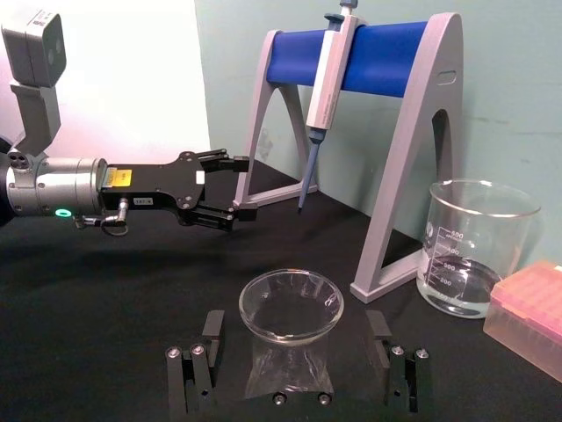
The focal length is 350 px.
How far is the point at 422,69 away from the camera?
0.30 metres

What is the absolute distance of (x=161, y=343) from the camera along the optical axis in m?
0.32

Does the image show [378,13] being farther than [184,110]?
No

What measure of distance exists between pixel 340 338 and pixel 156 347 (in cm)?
17.0

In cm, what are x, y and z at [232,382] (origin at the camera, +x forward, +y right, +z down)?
(28.0, -3.8, 14.0)

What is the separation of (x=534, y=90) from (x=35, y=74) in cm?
42.1

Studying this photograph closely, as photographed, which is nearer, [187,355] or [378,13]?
[187,355]

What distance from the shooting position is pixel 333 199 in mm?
621

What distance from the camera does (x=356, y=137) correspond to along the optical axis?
1.792 feet

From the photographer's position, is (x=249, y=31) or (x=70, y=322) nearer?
(x=70, y=322)

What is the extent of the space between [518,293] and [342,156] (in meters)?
0.35

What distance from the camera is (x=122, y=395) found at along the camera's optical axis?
0.888ft

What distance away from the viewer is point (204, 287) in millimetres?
393

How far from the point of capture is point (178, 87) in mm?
976

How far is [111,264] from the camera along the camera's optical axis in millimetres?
436

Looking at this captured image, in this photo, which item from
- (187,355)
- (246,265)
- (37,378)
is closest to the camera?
(187,355)

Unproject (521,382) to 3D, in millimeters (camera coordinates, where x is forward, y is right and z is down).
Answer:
(277, 196, 139)

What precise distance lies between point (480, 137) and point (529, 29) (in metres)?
0.11

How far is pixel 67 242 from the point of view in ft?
1.61

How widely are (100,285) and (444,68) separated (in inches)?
16.64

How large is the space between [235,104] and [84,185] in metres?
0.61

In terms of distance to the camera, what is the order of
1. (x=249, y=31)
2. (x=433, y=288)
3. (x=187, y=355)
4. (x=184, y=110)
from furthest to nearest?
1. (x=184, y=110)
2. (x=249, y=31)
3. (x=433, y=288)
4. (x=187, y=355)

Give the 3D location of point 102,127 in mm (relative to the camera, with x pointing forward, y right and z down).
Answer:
(928, -476, -228)
